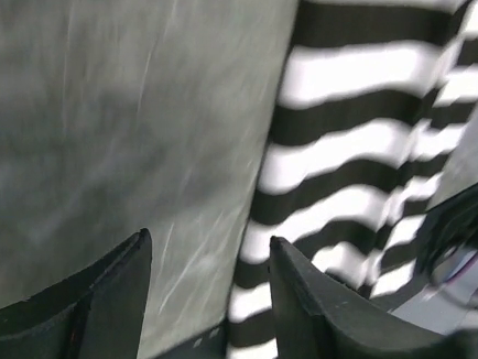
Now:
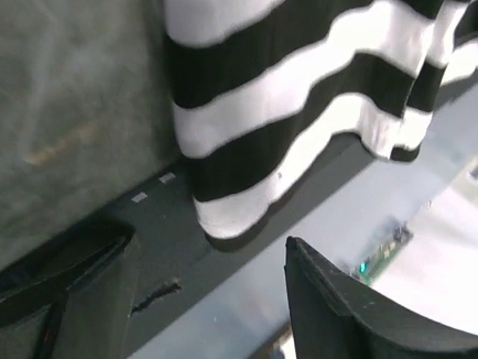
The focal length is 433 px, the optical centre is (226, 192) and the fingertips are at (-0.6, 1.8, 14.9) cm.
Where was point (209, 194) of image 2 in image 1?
[240, 343]
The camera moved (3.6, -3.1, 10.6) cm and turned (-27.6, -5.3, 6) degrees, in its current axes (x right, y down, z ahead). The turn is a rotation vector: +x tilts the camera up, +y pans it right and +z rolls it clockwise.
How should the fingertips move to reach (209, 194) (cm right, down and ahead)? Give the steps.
Same point in image 1: (240, 343)
Lens distortion: small
Without the rotation = (240, 343) rotated by (27.6, 5.3, -6) degrees = (284, 124)
Disparity in x = 284 - 209 = 75 px
Pixels from centre = 284 - 226 = 58 px
Depth = (focal length * move right - pixels from centre * move ahead) / disparity = (433 * 3.6 - 58 * 10.6) / 75 = (1558.8 - 614.8) / 75 = 944 / 75 = 12.6 cm
Right of the camera = (x - centre x) * depth / focal length = (209 - 226) * 12.6 / 433 = -0.5 cm
Down from the camera = (y - centre y) * depth / focal length = (194 - 192) * 12.6 / 433 = 0.1 cm
From the fingertips = (right, down, depth) - fingertips = (-0.5, 0.1, 12.6) - (-0.6, 1.8, 14.9) = (0.1, -1.7, -2.3) cm
Between the fingers? no
